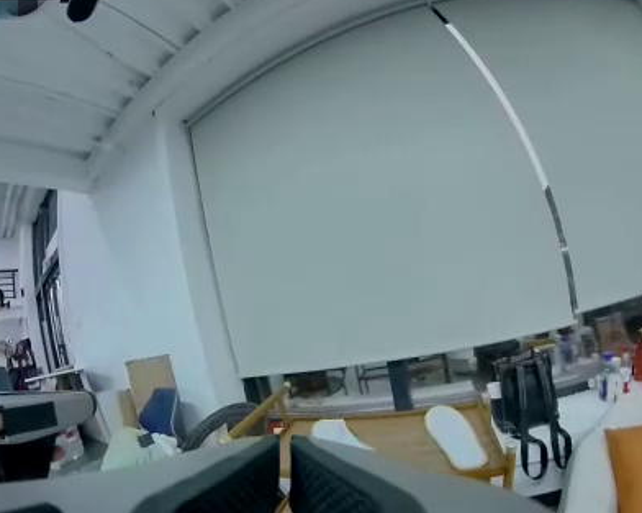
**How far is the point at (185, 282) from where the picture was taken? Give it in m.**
1.3 m

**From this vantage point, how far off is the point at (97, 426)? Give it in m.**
1.4 m

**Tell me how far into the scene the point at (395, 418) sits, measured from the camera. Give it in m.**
0.7 m

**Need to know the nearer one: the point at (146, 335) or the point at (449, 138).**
the point at (449, 138)

